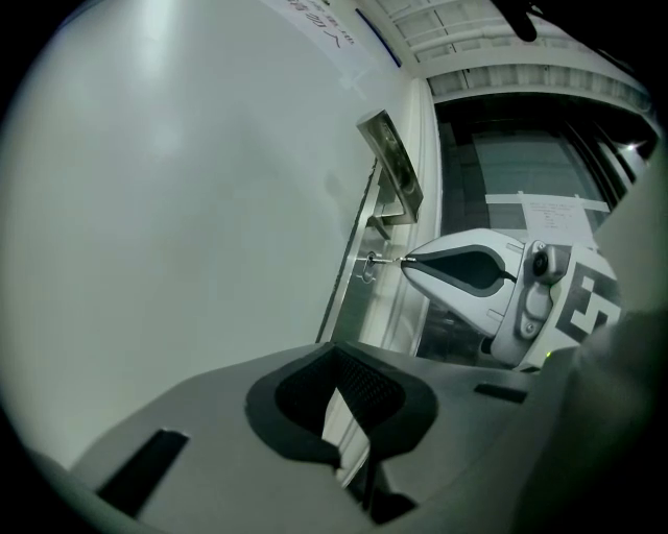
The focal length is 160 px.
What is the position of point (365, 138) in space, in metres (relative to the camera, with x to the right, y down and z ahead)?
(0.025, -0.099, 0.101)

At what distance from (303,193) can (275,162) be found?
3.5cm

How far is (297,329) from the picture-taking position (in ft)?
0.45

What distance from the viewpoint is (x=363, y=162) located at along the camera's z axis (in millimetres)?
186

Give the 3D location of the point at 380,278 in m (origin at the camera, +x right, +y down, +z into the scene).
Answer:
(0.065, 0.019, 0.214)

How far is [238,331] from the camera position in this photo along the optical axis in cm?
10.0

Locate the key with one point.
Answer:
(383,261)

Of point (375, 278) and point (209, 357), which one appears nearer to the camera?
point (209, 357)

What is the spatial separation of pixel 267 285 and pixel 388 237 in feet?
0.56

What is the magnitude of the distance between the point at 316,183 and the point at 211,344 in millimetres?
158

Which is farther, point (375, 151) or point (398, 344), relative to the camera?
point (398, 344)

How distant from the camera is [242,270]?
0.10 metres

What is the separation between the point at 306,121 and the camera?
119 mm

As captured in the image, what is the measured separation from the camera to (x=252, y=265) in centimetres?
10.5

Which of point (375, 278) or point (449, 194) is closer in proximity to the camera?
point (375, 278)

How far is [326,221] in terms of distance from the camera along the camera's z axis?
0.495 ft

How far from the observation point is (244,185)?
0.09 m

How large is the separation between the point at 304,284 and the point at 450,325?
538 millimetres
